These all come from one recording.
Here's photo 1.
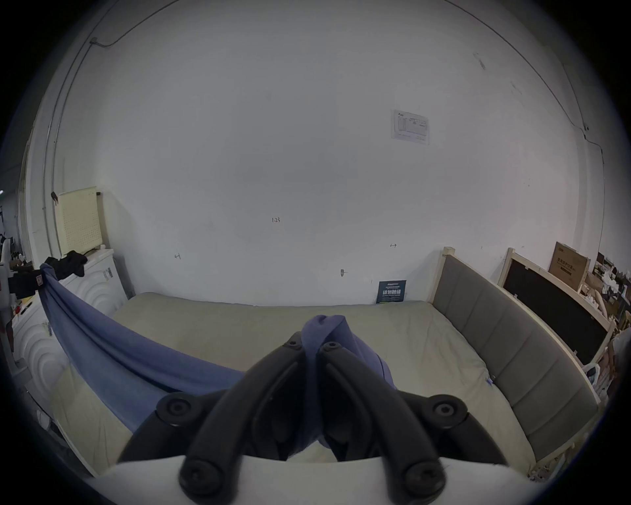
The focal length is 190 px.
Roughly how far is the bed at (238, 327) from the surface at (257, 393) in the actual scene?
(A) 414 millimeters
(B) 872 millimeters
B

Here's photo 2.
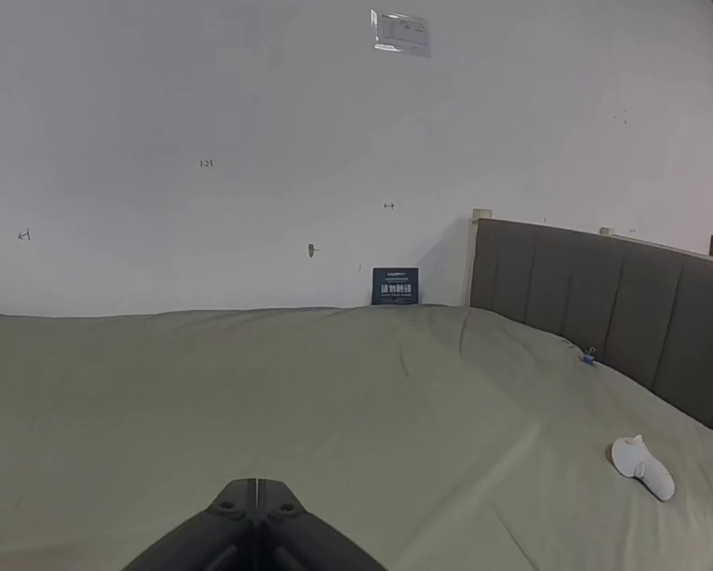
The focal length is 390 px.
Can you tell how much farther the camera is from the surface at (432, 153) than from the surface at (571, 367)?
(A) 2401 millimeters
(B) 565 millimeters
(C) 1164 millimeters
B

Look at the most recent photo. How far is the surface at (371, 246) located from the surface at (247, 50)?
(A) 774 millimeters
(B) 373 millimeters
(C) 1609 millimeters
A

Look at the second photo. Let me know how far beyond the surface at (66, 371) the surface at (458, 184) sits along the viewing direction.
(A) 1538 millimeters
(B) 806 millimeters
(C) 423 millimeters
B

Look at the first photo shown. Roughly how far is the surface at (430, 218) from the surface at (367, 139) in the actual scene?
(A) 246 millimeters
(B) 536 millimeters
B

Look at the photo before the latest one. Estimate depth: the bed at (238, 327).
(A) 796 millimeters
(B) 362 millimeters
A

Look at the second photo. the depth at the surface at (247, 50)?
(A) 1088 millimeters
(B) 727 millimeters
A

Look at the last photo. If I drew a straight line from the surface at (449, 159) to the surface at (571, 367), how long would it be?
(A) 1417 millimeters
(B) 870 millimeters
B

